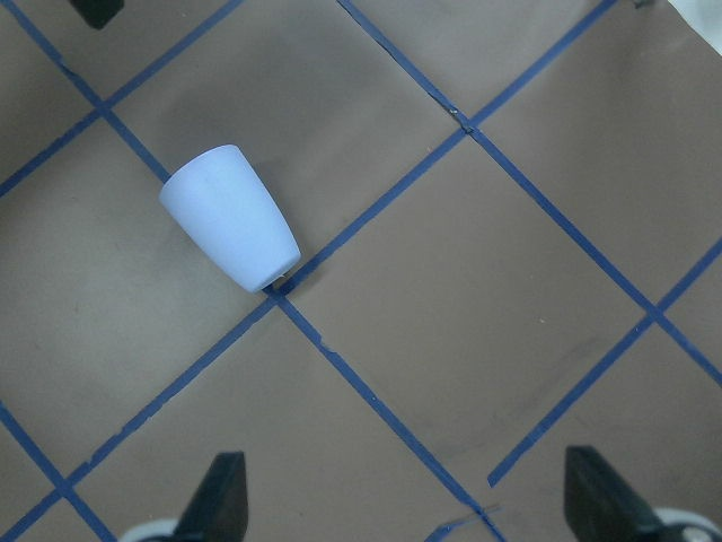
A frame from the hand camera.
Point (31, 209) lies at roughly 47.2 centimetres from the camera.
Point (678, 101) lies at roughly 50.3 centimetres from the camera.
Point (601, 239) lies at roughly 48.4 centimetres from the camera.
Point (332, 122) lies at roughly 49.1 centimetres from the camera.
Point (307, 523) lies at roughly 44.4 centimetres from the camera.
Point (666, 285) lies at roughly 48.0 centimetres from the camera.
